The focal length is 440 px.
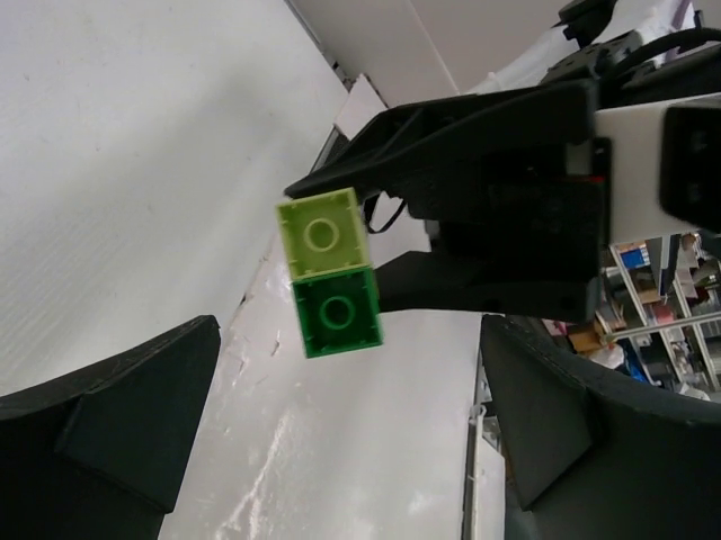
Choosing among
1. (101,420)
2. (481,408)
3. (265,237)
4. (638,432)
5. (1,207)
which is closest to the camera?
(638,432)

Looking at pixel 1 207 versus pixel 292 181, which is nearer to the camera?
pixel 1 207

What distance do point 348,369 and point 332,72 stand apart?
19.04 inches

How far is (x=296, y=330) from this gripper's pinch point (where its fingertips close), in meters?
0.331

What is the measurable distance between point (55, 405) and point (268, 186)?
45.1 cm

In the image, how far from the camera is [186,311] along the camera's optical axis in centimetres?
37.4

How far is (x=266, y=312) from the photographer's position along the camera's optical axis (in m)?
0.443

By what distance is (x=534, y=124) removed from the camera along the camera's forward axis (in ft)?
0.540

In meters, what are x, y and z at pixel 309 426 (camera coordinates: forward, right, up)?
(0.445, -0.055, -0.153)

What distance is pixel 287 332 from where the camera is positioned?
1.508 feet

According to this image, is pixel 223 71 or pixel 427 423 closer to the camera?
pixel 223 71

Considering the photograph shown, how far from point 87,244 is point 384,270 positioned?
0.774 ft

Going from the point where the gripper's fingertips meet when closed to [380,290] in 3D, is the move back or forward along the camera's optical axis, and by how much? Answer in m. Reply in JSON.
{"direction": "forward", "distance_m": 0.056}

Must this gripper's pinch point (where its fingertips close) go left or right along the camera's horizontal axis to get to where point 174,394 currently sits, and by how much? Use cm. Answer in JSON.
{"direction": "left", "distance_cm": 4.4}

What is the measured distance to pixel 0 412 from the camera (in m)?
0.072

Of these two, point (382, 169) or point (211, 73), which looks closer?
point (382, 169)

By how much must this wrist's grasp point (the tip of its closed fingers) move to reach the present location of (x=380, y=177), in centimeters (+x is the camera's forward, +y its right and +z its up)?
(2.7, 1.2, 5.6)

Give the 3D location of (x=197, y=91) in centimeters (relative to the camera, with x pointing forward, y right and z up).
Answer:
(45.8, -17.4, 19.3)

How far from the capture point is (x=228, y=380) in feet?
1.263

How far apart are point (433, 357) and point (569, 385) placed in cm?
63.3

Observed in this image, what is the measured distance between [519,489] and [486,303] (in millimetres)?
99

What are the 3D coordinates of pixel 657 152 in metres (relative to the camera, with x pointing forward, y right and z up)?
(0.168, 0.113, 0.048)

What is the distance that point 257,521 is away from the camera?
1.206 ft

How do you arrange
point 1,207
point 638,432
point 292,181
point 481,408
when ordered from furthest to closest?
1. point 481,408
2. point 292,181
3. point 1,207
4. point 638,432

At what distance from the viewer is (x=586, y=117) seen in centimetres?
15.7

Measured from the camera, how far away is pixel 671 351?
4584mm

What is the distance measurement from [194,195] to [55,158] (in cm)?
11.6
